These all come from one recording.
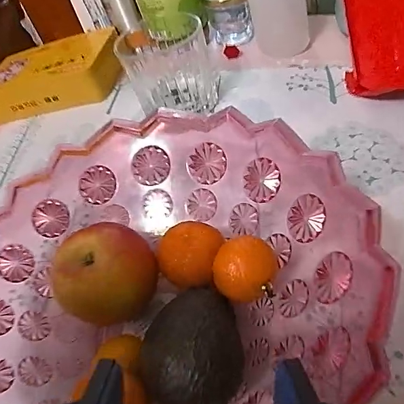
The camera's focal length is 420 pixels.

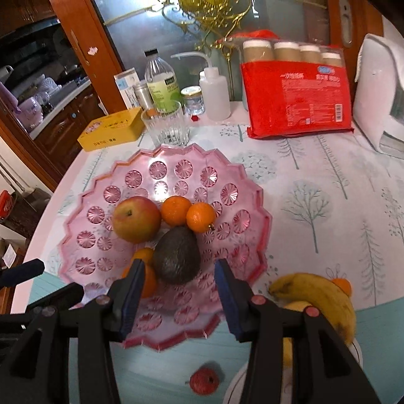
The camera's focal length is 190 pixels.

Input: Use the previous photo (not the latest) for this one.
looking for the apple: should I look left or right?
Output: Left.
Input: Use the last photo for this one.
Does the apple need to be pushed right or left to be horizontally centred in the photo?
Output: Right.
